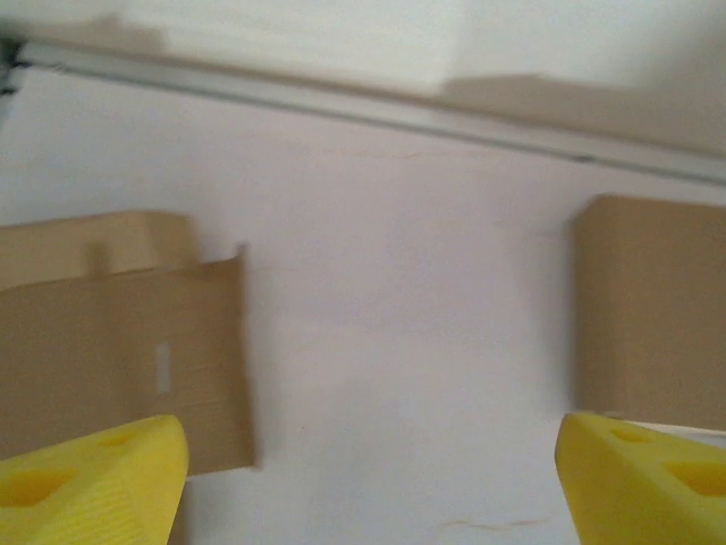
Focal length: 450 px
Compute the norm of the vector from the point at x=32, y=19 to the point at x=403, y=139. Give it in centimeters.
Roughly 34.3 cm.
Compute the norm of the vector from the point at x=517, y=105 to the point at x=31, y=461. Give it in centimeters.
Roughly 40.8 cm.
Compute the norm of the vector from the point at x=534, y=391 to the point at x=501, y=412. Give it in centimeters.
Roughly 3.0 cm.
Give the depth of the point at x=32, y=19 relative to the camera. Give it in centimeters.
Somewhere near 38.9 cm.
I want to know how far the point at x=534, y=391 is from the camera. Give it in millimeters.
Roughly 325 mm.
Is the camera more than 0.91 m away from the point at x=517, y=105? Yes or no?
no
